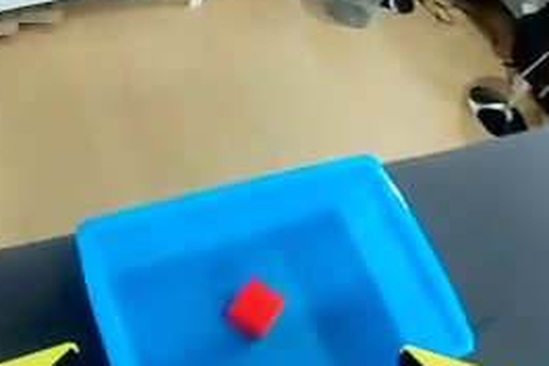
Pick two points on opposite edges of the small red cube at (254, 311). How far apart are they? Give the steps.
True size ≈ 3.4 cm
Endpoints: (242, 330), (270, 288)
Size in the image = √((270 − 242)² + (330 − 288)²) = 50 px
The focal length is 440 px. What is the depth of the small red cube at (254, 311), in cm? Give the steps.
Distance = focal length × true size / size in the image = 440 × 3.4 / 50 = 29.9 cm
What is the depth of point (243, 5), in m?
1.755
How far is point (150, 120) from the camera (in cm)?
134.0
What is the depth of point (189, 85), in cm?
144.7
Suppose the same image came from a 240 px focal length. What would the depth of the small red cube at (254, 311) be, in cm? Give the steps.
Distance = focal length × true size / size in the image = 240 × 3.4 / 50 = 16.3 cm
